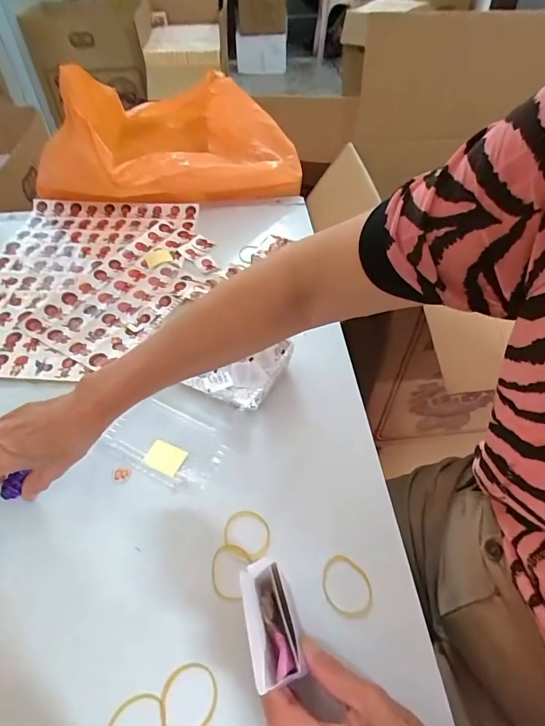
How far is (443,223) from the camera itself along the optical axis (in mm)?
239

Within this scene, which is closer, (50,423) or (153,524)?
(50,423)

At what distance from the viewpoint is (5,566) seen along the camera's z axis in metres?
0.379

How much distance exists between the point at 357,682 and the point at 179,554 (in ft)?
0.604

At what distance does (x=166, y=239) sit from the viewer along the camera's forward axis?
706mm

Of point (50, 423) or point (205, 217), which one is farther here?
point (205, 217)

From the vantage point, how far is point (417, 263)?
10.14 inches

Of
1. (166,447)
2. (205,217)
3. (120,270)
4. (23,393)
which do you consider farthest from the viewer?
(205,217)

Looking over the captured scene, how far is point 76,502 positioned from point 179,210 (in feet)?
1.800

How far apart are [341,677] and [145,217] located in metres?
0.727

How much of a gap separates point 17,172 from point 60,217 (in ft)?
1.111

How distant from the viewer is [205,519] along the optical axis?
1.342 feet

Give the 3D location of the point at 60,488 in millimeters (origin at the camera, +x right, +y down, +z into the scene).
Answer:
(-211, 125, 419)

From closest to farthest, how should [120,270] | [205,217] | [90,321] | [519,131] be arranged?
1. [519,131]
2. [90,321]
3. [120,270]
4. [205,217]

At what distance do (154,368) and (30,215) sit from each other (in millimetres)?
577

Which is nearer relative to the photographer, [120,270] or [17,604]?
[17,604]

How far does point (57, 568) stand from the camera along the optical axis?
383mm

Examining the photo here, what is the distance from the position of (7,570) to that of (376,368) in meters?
0.545

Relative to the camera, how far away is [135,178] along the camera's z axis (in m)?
0.637

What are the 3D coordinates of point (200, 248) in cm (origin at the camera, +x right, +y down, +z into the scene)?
(-12.0, -19.0, 69.9)

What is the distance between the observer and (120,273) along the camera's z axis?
2.118ft

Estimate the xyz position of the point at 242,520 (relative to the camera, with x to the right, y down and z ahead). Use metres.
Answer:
(-0.028, 0.149, 0.400)

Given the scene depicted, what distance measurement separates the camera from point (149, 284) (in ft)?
2.062
